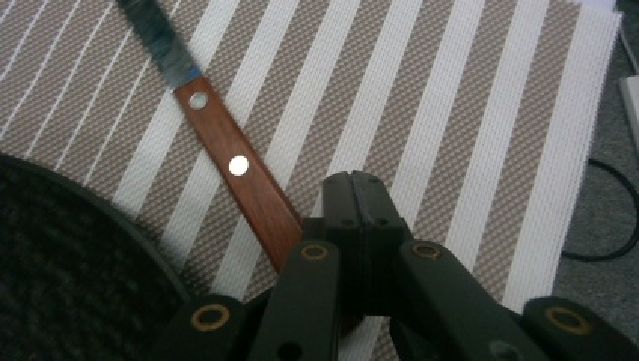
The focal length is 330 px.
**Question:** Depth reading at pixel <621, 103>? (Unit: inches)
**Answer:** 31.2 inches

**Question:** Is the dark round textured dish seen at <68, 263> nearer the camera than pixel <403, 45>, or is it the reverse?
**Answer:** The dark round textured dish seen at <68, 263>

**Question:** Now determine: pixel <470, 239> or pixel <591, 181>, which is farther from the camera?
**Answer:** Pixel <591, 181>

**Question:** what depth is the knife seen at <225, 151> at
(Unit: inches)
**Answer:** 4.4 inches

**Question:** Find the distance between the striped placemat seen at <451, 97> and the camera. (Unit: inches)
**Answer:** 4.6 inches

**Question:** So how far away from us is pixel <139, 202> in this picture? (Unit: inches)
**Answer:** 4.5 inches

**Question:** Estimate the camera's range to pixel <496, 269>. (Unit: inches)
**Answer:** 4.2 inches

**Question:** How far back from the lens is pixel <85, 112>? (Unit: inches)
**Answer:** 4.8 inches

